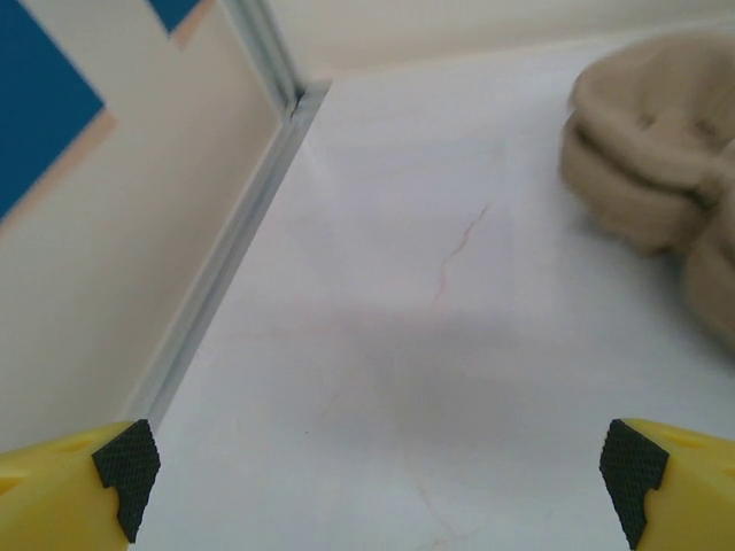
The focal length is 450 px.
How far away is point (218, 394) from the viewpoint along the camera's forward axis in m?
0.322

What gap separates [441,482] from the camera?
24.6 centimetres

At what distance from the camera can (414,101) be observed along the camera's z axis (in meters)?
0.475

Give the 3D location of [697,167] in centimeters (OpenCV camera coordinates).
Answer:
(15.3, -5.0, 20.8)

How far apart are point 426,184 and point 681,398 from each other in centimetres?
24.2

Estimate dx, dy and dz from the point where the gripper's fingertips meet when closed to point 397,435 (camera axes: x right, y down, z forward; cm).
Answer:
(1.6, 6.1, 17.5)

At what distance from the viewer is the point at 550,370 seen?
265 millimetres

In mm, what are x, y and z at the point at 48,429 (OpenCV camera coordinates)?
(-236, 115, 330)

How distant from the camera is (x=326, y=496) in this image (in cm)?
25.8

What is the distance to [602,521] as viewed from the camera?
0.215 metres

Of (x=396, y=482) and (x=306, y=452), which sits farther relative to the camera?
(x=306, y=452)

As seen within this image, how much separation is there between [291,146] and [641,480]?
0.489m

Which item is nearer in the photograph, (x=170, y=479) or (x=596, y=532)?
(x=596, y=532)

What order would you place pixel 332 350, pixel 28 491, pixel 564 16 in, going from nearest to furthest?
1. pixel 28 491
2. pixel 332 350
3. pixel 564 16

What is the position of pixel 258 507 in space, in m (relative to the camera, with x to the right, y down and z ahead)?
(-0.065, 0.138, 0.265)

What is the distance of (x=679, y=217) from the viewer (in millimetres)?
226

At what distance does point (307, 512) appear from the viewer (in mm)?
256

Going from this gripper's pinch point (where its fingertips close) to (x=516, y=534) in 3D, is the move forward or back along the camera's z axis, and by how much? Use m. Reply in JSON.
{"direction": "forward", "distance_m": 0.128}

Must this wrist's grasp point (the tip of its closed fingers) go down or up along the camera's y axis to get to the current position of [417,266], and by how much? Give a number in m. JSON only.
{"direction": "up", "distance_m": 0.041}

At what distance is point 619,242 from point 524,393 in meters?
0.127

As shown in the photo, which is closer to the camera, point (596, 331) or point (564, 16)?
point (596, 331)

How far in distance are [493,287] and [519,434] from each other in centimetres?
10.1

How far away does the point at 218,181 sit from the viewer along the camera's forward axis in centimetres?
50.0

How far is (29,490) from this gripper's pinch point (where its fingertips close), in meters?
0.058

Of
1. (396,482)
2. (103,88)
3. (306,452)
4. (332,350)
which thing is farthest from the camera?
(103,88)

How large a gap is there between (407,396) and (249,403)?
0.362ft

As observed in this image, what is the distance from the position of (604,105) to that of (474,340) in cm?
15.5
